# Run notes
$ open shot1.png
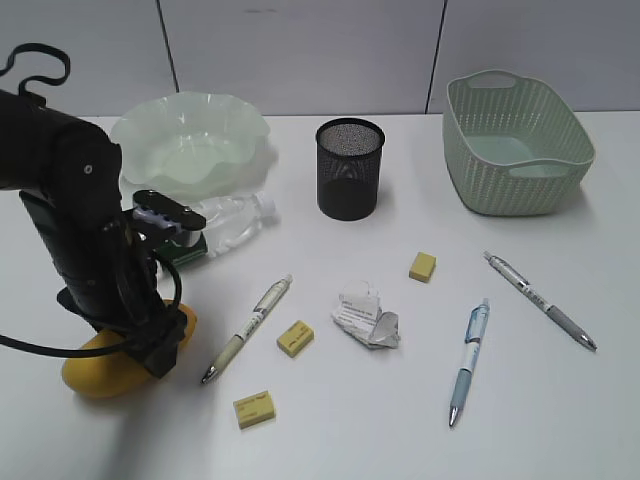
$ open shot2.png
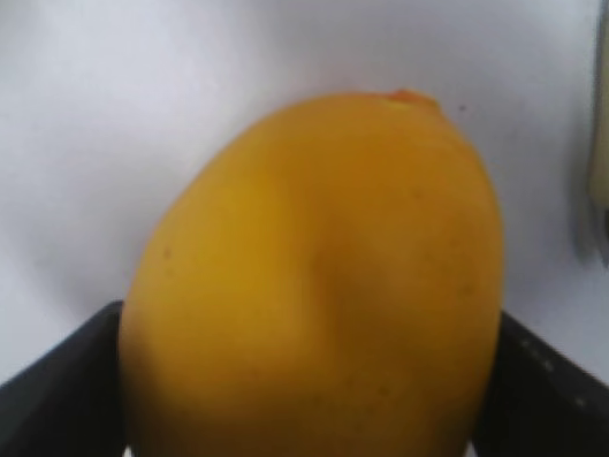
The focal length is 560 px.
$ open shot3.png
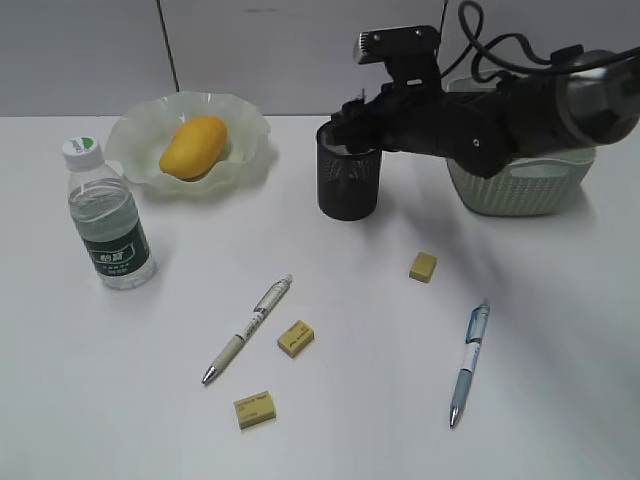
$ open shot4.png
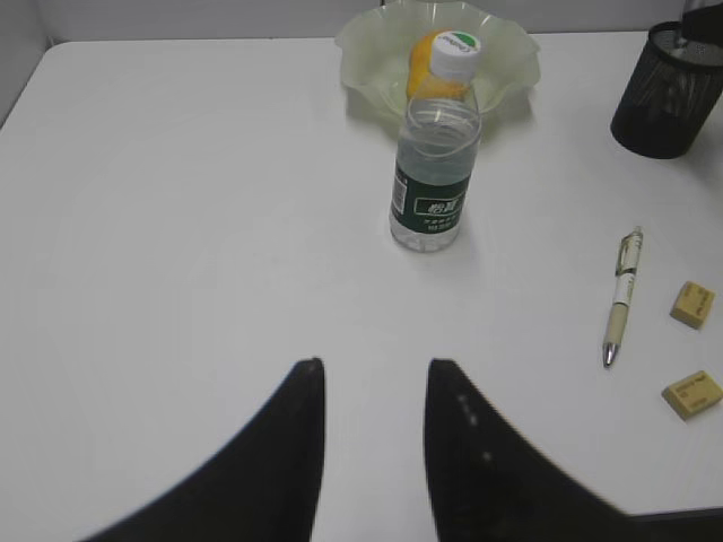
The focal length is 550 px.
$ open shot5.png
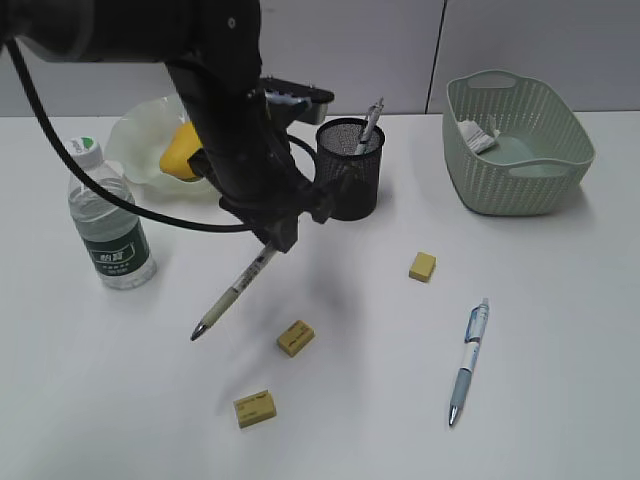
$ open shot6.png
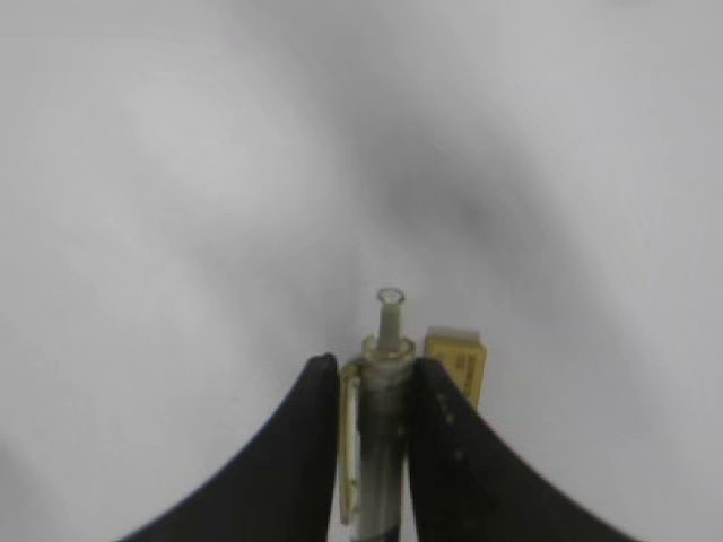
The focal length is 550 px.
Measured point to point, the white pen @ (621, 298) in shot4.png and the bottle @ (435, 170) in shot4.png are 16.9 centimetres apart.
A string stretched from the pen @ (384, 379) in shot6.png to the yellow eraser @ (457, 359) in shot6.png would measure 10.8 centimetres.
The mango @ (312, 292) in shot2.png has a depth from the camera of 8.1 centimetres.
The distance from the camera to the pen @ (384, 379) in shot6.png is 10.9 centimetres.
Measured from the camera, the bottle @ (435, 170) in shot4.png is 38.9 centimetres away.
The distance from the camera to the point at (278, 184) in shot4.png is 50.3 centimetres.
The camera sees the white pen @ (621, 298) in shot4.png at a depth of 41.3 centimetres.
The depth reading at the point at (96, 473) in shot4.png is 33.0 centimetres.
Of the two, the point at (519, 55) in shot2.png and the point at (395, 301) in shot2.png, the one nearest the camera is the point at (395, 301) in shot2.png.
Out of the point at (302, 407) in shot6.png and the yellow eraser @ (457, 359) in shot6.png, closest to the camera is the point at (302, 407) in shot6.png.
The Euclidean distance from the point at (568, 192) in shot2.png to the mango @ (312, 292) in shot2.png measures 7.6 centimetres.
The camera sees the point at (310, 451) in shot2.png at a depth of 8.2 centimetres.
